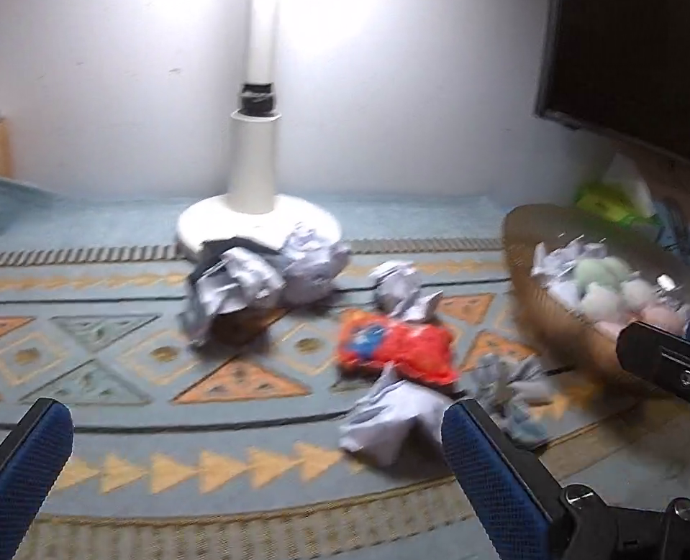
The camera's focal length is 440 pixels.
Distance of the spot at pixel x=415, y=480 from the lens? Use inches. Tell me briefly.
Answer:
The spot at pixel x=415, y=480 sits 8.8 in from the camera.
depth from camera for the spot at pixel x=609, y=353
Use inches. Use a full sentence.
Answer:
By my estimate, the spot at pixel x=609, y=353 is 9.8 in from the camera.
Give the 3D distance separating the spot at pixel x=30, y=435 and the spot at pixel x=415, y=480. Use inches. Use a full sentence.
Answer:
The real-world distance between the spot at pixel x=30, y=435 and the spot at pixel x=415, y=480 is approximately 7.9 in.
Checking: how far is the spot at pixel x=529, y=229 from my camera right now? Use inches. Use a full sentence.
Answer:
From the viewpoint of this photo, the spot at pixel x=529, y=229 is 16.0 in away.
How long would a straight line from the spot at pixel x=609, y=353 to the spot at pixel x=314, y=132 be? Use inches. Use a full sentence.
Answer:
The segment joining the spot at pixel x=609, y=353 and the spot at pixel x=314, y=132 has a length of 14.7 in.
Of the spot at pixel x=609, y=92 and the spot at pixel x=511, y=492, which sits deeper in the scene? Use a full sentence.
Answer:
As for the spot at pixel x=609, y=92 and the spot at pixel x=511, y=492, the farther away is the spot at pixel x=609, y=92.
